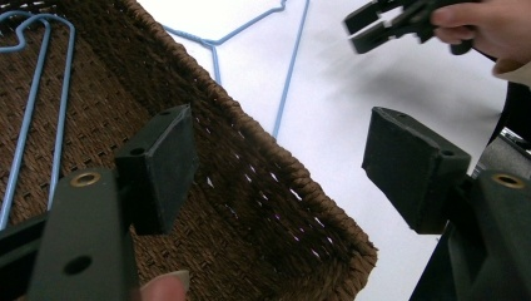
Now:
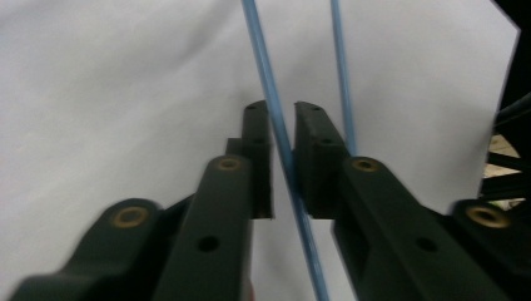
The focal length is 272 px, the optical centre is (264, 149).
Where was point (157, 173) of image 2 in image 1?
[331, 119]
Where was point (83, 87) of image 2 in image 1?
[307, 94]
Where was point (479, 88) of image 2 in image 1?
[484, 106]
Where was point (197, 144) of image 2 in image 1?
[342, 113]
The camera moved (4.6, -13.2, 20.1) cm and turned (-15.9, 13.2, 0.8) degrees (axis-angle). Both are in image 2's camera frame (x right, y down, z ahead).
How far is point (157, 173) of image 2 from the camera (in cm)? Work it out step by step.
Match in image 1: (331, 119)
Lens distortion: small
With the camera's turn undone = (331, 119) rotated by (15.9, -13.2, -0.8) degrees = (268, 39)
Shift in y = 39 - 173 = -134 px
Pixels from centre = 39 - 149 = -110 px
Depth = (focal length × move down - pixels from centre × move ahead) / shift = (272 × (-13.2) - (-110) × 20.1) / (-134) = (-3590.4 - (-2211)) / (-134) = -1379.4 / (-134) = 10.3 cm
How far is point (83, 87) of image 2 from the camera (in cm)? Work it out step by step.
Match in image 1: (307, 94)
Lens distortion: small
With the camera's turn undone = (307, 94) rotated by (15.9, -13.2, -0.8) degrees = (243, 9)
Shift in x = 243 - 83 = 160 px
Pixels from centre = 243 - 264 = -21 px
Depth = (focal length × move right - pixels from centre × move ahead) / shift = (272 × 4.6 - (-21) × 20.1) / 160 = (1251.2 - (-422.1)) / 160 = 1673.3 / 160 = 10.5 cm
